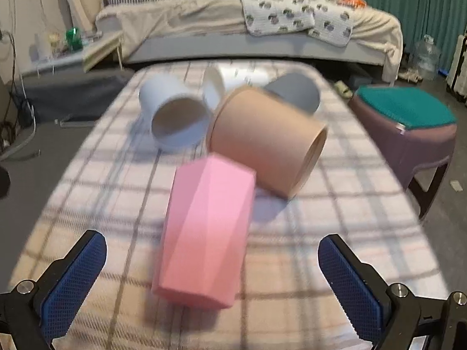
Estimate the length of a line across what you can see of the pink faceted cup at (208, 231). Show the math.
Real size ≈ 5.4 cm
Endpoints: (164, 222), (246, 239)
Apparent size = √((246 - 164)² + (239 - 222)²) = 84 px
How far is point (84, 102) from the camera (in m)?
0.774
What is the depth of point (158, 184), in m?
0.258
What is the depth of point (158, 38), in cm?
133.3
